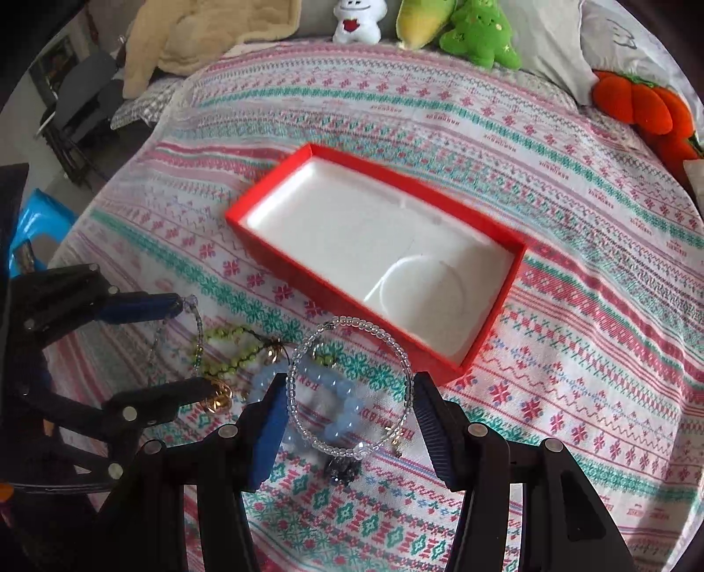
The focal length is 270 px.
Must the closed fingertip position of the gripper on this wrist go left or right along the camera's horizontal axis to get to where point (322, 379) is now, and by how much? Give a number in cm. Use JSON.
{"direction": "left", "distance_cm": 2.1}

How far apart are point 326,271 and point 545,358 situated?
16.5cm

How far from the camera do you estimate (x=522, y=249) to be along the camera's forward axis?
0.441ft

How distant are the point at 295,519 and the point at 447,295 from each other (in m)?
0.172

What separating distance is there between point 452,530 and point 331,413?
0.120 m

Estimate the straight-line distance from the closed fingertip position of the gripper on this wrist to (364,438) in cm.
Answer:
5.2

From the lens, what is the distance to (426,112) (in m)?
0.250

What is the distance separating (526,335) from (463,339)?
0.074 meters

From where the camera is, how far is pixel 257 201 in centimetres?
17.9

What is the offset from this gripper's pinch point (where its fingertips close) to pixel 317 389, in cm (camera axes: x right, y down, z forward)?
(-2.5, 1.6, 4.2)

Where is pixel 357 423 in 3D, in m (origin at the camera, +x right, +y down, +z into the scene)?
(0.002, 0.072, 0.160)

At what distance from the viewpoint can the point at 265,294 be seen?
199 mm

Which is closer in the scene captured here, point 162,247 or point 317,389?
point 317,389

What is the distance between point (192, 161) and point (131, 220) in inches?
4.22

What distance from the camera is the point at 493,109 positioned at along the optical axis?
234 millimetres

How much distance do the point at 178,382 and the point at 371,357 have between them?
11.7cm

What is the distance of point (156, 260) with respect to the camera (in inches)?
8.14

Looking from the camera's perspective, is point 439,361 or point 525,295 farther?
point 525,295

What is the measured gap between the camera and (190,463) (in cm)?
6.4

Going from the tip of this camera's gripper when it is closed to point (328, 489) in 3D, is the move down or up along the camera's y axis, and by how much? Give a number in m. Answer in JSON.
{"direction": "down", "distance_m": 0.078}

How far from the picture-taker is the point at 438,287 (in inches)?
6.08

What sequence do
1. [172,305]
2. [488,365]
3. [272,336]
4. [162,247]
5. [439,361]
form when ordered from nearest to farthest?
[439,361] < [172,305] < [488,365] < [272,336] < [162,247]

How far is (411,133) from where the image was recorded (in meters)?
0.234

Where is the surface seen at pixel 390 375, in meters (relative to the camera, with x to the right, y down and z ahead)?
(0.024, 0.043, 0.169)

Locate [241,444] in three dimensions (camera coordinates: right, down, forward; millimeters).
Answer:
(-35, 43, 73)

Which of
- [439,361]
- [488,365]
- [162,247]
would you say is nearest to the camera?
[439,361]

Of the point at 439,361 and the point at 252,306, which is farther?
the point at 252,306
